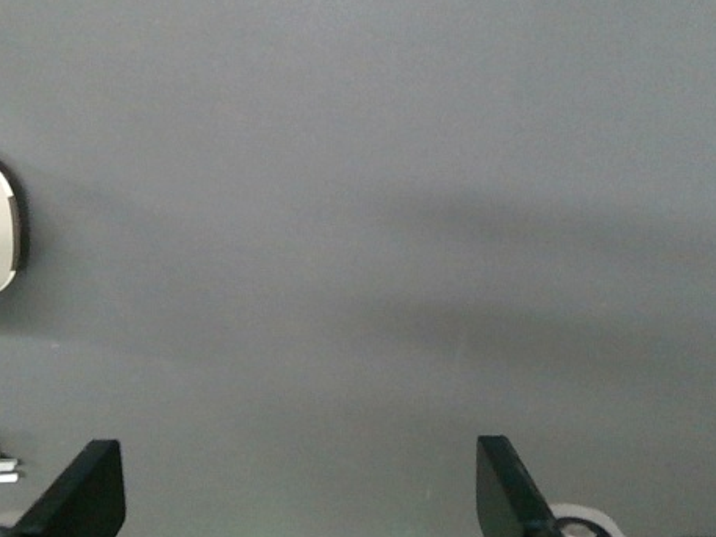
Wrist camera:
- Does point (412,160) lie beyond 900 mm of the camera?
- No.
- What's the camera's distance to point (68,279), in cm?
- 55.1 cm.
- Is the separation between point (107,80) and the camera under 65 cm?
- Yes.
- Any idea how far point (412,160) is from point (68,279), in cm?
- 33.2 cm.
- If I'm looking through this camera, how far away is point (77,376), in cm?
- 58.8 cm.
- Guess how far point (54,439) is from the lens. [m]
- 0.616 m.
